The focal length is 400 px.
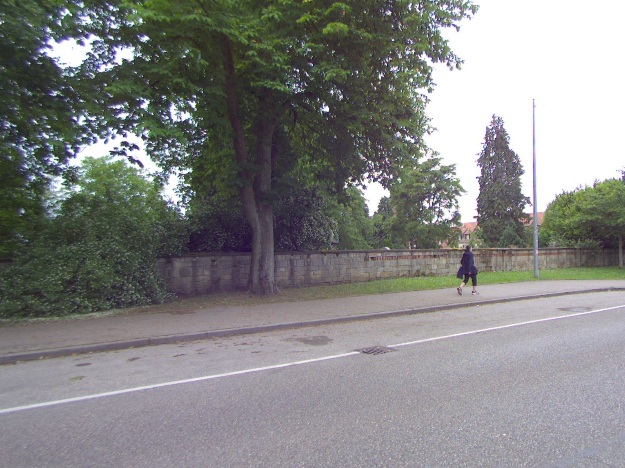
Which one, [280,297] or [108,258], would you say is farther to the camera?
[280,297]

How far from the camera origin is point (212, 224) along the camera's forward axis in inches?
603

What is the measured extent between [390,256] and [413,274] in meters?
1.43

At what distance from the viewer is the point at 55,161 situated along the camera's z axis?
1555 centimetres

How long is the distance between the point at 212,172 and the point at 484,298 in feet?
40.6

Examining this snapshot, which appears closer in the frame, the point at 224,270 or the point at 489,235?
the point at 224,270

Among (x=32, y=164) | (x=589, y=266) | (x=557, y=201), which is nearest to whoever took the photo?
(x=32, y=164)

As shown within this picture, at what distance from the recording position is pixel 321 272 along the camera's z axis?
16.1 meters

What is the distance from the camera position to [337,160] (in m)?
14.9

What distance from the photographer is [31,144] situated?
10641mm

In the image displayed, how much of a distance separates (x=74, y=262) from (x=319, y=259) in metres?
8.50

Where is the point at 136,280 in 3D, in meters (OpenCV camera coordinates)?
(-4.73, 1.20, 11.18)

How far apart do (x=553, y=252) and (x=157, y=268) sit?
2389cm

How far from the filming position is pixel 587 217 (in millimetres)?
25736

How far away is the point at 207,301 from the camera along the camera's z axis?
35.6 feet

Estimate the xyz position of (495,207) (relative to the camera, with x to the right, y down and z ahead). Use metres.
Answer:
(24.84, -3.49, 52.94)

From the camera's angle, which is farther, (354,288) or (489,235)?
(489,235)

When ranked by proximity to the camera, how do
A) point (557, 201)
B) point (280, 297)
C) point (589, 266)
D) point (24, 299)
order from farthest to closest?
point (557, 201), point (589, 266), point (280, 297), point (24, 299)

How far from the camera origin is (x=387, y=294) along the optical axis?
40.3 ft

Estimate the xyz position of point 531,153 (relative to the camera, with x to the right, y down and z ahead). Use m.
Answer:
(10.30, -3.66, 18.31)

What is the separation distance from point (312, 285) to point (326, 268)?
2.16 metres

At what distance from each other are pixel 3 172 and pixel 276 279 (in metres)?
9.55

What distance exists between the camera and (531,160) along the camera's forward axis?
18.3 meters
